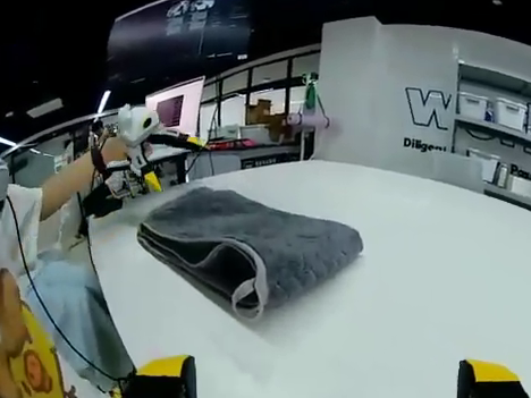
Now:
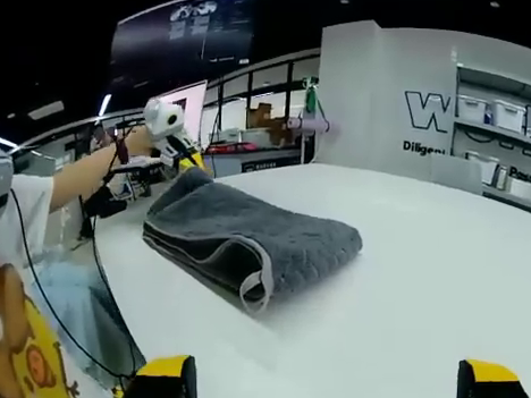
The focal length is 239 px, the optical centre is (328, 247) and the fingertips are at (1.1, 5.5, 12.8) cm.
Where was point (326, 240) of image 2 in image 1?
[325, 242]
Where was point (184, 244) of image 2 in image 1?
[178, 246]
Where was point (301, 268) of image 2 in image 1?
[297, 274]
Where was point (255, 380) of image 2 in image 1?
[251, 391]
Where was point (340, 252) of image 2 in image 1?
[340, 255]
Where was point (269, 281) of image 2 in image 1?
[263, 289]
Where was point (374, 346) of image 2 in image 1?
[375, 355]
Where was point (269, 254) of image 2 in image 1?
[263, 260]
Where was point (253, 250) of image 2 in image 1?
[246, 255]
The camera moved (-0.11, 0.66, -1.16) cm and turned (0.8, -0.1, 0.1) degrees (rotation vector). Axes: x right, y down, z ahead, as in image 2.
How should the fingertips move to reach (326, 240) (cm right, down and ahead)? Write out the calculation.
Match in image 1: (325, 242)
Lens distortion: small
With the camera's turn undone = (325, 242) rotated by (-0.8, 0.1, -0.1) degrees = (325, 245)
Disparity in y = 245 − 240 = 5 px, too small to triangulate
Depth ≈ 27.5 cm
Right of the camera = (x − centre x) × depth ÷ focal length = (326 − 328) × 27.5 ÷ 239 = -0.2 cm
Down from the camera = (y − centre y) × depth ÷ focal length = (240 − 247) × 27.5 ÷ 239 = -0.8 cm
From the fingertips = (right, down, depth) − fingertips = (-0.2, -0.8, 27.5) − (1.1, 5.5, 12.8) = (-1.3, -6.3, 14.7) cm
Between the fingers? no
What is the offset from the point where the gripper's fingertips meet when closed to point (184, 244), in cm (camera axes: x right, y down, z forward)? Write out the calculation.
Match in image 1: (178, 246)
Lens distortion: too large to triangulate
Depth ≈ 25.7 cm
Right of the camera ≈ -17.8 cm
Down from the camera ≈ -0.5 cm
From the fingertips = (right, down, depth) − fingertips = (-17.8, -0.5, 25.7) − (1.1, 5.5, 12.8) = (-18.9, -6.0, 12.9) cm
Between the fingers? no
